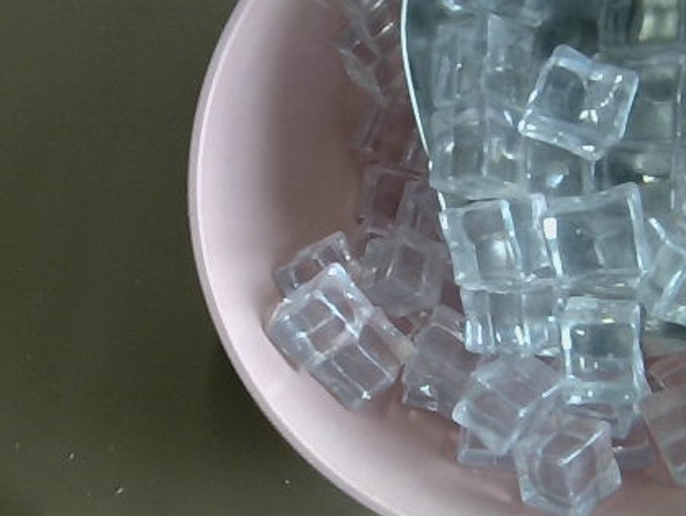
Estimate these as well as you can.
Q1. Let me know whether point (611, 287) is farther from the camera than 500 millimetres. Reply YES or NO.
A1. NO

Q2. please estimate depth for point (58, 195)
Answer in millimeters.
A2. 315

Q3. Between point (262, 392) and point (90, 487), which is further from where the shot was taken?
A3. point (90, 487)

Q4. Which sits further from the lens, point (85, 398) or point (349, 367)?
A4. point (85, 398)

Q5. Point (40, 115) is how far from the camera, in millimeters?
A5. 317

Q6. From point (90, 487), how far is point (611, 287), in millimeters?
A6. 220

